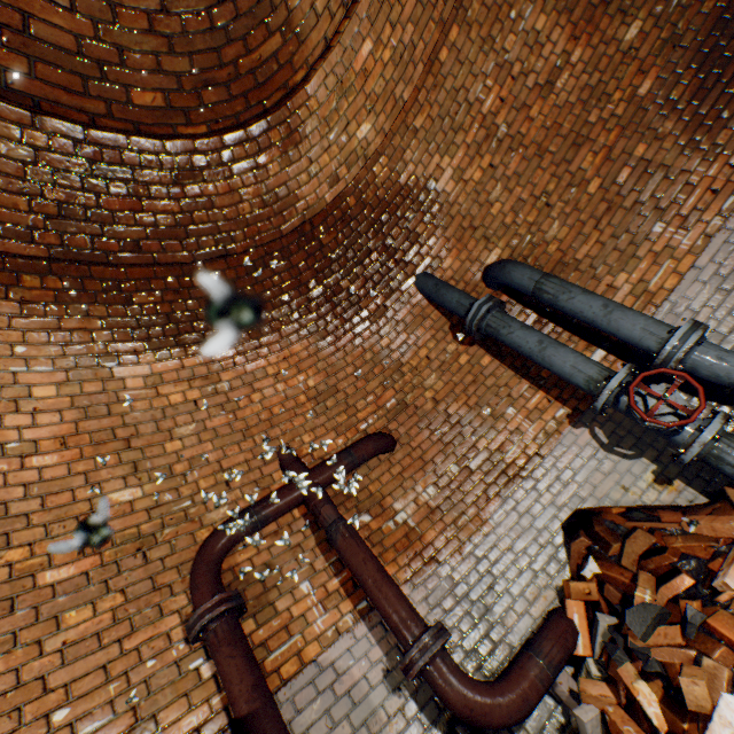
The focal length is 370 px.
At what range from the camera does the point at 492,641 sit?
275cm

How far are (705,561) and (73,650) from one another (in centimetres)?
384

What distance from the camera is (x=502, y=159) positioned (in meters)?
3.91

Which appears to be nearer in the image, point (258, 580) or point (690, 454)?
point (690, 454)

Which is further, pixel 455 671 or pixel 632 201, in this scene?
pixel 632 201

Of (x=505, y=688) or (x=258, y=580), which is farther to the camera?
(x=258, y=580)

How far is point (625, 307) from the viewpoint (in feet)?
9.93

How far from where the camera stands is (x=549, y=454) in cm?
352

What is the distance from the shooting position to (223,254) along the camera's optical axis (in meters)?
3.04

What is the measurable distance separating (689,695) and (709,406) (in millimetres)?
2398

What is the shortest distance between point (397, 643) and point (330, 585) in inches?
24.9

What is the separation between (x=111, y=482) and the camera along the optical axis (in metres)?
2.69

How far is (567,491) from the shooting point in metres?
3.34

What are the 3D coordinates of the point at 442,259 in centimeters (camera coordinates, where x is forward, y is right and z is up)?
(411, 84, 120)

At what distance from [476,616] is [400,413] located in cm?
187

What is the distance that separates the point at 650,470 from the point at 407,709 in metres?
2.69

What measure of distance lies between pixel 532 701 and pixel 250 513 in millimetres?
2226

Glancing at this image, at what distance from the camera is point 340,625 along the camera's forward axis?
272cm

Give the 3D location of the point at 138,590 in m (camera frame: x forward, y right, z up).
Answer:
(2.47, -1.54, -1.50)

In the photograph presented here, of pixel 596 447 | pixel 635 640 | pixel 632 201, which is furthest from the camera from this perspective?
pixel 632 201

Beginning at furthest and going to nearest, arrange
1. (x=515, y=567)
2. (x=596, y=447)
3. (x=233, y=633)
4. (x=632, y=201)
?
1. (x=632, y=201)
2. (x=596, y=447)
3. (x=515, y=567)
4. (x=233, y=633)

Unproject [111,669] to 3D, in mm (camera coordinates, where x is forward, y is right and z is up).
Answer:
(2156, -1499, -1776)

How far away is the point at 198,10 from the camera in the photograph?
212 centimetres
